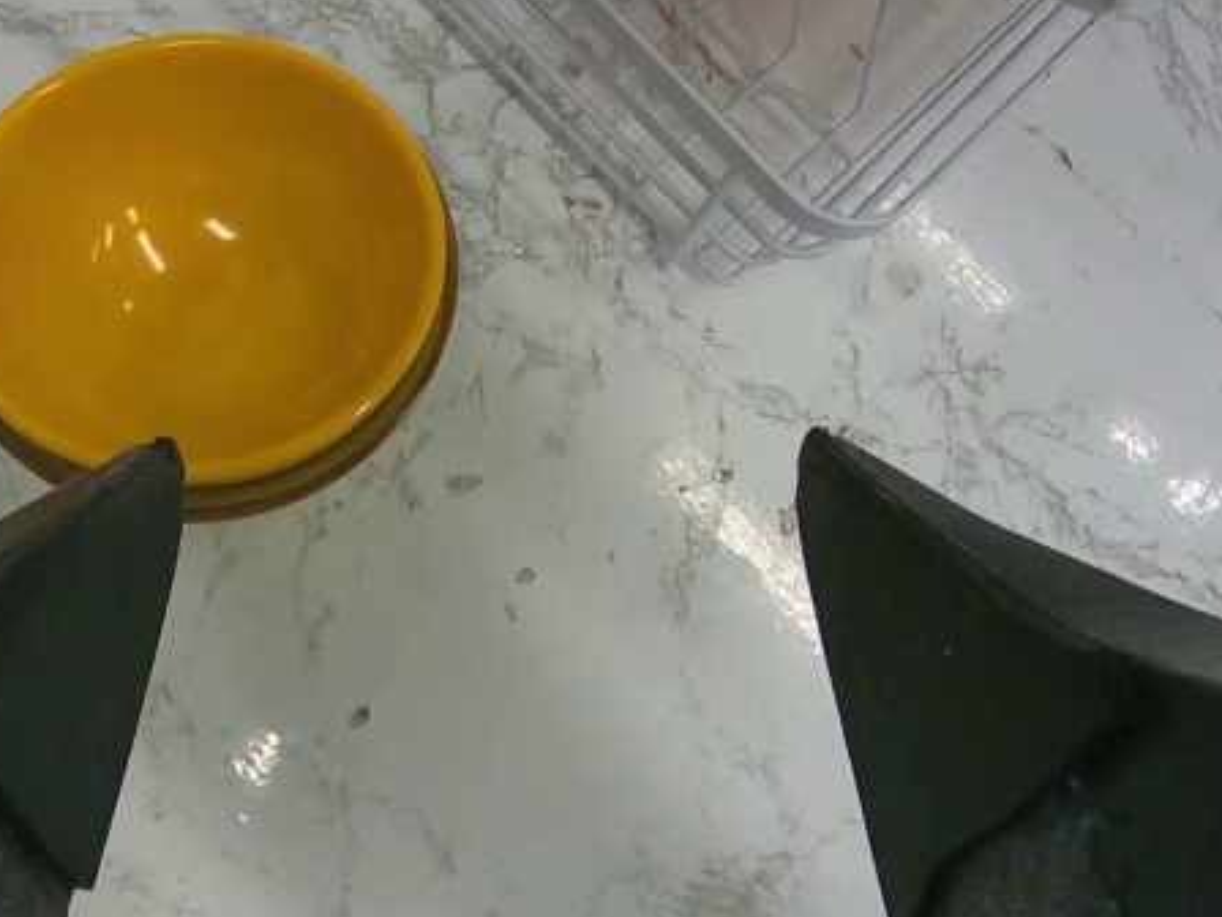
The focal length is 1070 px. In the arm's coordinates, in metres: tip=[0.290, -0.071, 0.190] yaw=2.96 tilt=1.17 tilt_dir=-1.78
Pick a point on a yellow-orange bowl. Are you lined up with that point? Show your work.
Yellow-orange bowl: pixel (192, 260)
Going straight down, the gripper lands at: (457, 567)
Gap right in the picture ≈ -0.069 m
Gap up in the picture ≈ 0.071 m
Picture right, in the arm's axes = (cos(yaw), sin(yaw)) = (cos(2.96), sin(2.96)) = (-0.984, 0.181)
Picture up, in the arm's axes = (-sin(yaw), cos(yaw)) = (-0.181, -0.984)
Move = gap right * picture right + gap up * picture up = -0.069 * (-0.984, 0.181) + 0.071 * (-0.181, -0.984) = (0.055, -0.082) m
Goal = tip + move = (0.290, -0.071) + (0.055, -0.082) = (0.345, -0.153) m
Distance to move = sqrt(0.055^2 + (-0.082)^2) = 0.099 m
Lined up (within 0.02 m)? 0.099 >= 0.02, so no
